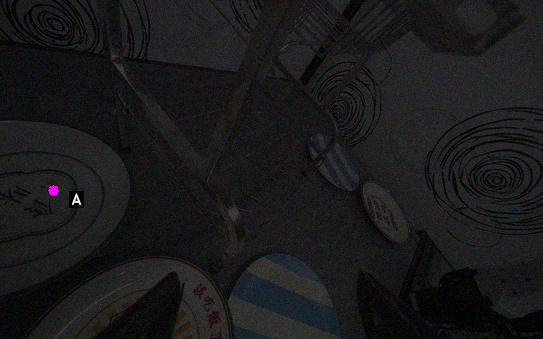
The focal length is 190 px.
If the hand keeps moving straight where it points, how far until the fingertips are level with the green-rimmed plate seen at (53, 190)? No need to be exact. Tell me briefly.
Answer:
About 0.14 m along the axis.
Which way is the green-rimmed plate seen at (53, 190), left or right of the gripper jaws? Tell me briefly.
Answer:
Left for the green-rimmed plate seen at (53, 190).
